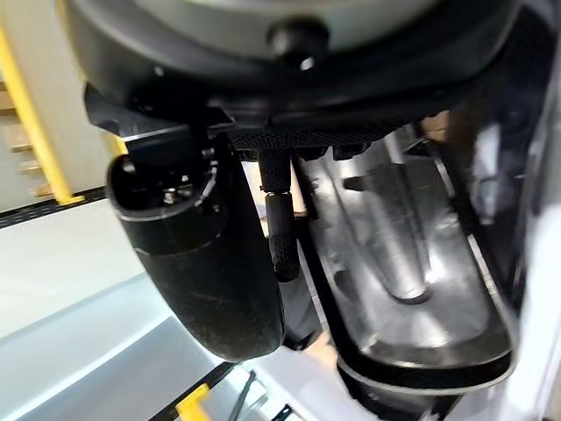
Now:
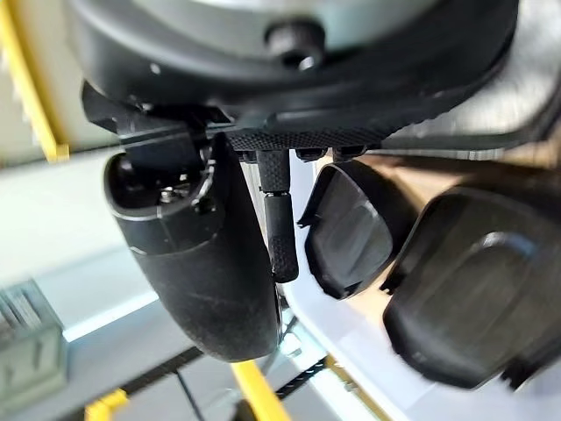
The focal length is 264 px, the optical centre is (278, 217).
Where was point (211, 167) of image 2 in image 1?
on the gripper
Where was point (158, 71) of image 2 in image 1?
on the gripper
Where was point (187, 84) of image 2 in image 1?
on the gripper
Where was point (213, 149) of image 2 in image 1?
on the gripper
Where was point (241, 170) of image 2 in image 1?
on the gripper
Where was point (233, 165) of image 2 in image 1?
on the gripper
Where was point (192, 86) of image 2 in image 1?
on the gripper
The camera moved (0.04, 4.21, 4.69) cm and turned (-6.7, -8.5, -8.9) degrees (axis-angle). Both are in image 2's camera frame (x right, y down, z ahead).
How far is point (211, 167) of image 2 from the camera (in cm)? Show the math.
Same point in image 1: it moves with the camera, so can't triangulate
Estimated depth ≈ 6.0 cm
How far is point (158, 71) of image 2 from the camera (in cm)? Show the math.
Same point in image 1: it moves with the camera, so can't triangulate
Estimated depth ≈ 4.8 cm
